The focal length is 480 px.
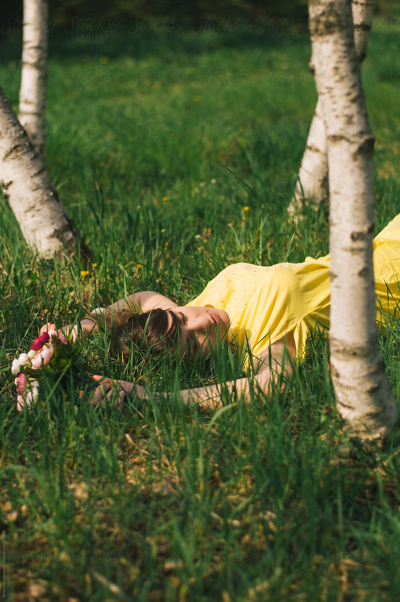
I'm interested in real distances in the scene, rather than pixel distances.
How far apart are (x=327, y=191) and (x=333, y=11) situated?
2.09 metres

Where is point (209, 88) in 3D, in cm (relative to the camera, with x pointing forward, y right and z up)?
(1031, 20, 452)

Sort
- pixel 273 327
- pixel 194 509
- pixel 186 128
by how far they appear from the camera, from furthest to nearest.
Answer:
1. pixel 186 128
2. pixel 273 327
3. pixel 194 509

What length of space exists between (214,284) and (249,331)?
1.24 ft

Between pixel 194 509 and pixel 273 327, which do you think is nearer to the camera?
pixel 194 509

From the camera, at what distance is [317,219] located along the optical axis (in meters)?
3.15

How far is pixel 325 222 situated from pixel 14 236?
201 cm

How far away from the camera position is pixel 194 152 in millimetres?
4992

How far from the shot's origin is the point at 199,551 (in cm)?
132

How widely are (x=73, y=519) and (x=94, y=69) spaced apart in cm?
1272

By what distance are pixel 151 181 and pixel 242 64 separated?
993cm

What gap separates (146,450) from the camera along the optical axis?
5.69 feet

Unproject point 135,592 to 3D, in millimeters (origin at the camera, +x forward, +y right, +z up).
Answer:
(1250, -166, -753)

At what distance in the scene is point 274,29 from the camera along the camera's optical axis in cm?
1902

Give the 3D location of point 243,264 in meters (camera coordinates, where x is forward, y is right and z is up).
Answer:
(2.48, 0.22, 0.19)

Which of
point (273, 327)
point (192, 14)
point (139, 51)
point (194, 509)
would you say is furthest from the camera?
point (192, 14)

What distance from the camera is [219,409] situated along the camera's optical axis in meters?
1.81

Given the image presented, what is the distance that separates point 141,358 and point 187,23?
22621mm

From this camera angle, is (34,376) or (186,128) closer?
(34,376)

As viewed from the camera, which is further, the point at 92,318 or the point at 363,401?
the point at 92,318

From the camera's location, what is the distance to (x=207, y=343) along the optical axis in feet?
7.12

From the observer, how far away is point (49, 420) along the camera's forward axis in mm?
1689

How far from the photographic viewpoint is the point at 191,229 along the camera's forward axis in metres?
3.34
